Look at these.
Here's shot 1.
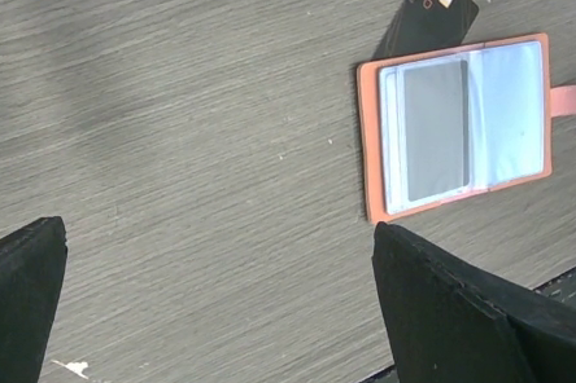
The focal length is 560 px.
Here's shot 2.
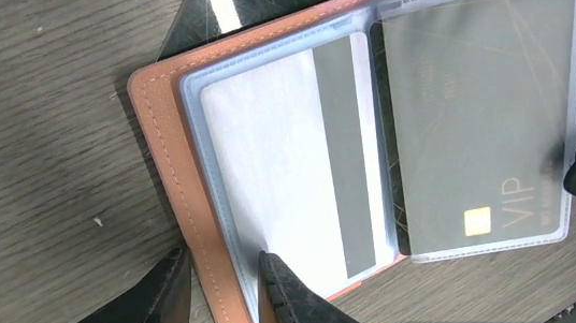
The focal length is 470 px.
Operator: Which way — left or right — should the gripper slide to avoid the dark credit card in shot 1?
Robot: left
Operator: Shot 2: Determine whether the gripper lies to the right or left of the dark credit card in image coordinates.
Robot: left
